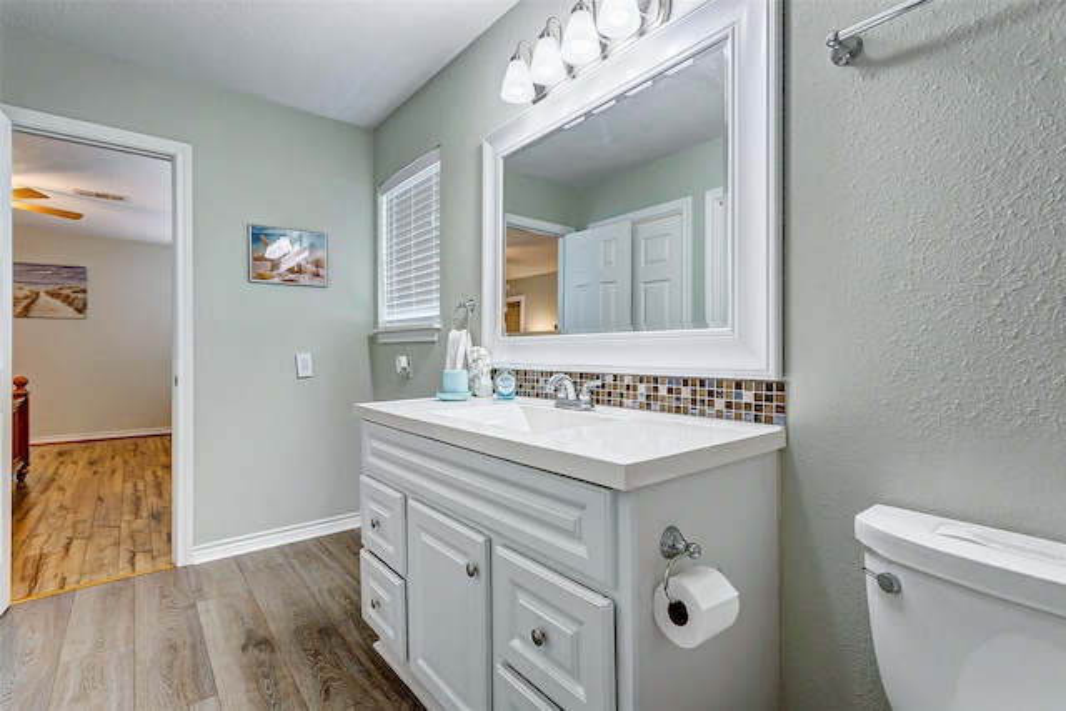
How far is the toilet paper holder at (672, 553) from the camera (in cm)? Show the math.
Edges: (679, 529), (679, 626)
Real span ≈ 17.0 cm
Span in the image = 626 - 529 = 97 px
Focal length ≈ 520 px
Depth = focal length * real span / span in the image = 520 * 17.0 / 97 = 91.1 cm
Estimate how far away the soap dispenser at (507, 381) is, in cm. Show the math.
Edges: (505, 366), (505, 400)
Real span ≈ 12.0 cm
Span in the image = 400 - 366 = 34 px
Depth = focal length * real span / span in the image = 520 * 12.0 / 34 = 183.5 cm
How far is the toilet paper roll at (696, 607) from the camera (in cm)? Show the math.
Edges: (657, 627), (731, 582)
Real span ≈ 14.3 cm
Span in the image = sqrt((731 - 657)^2 + (627 - 582)^2) = 87 px
Depth = focal length * real span / span in the image = 520 * 14.3 / 87 = 85.5 cm
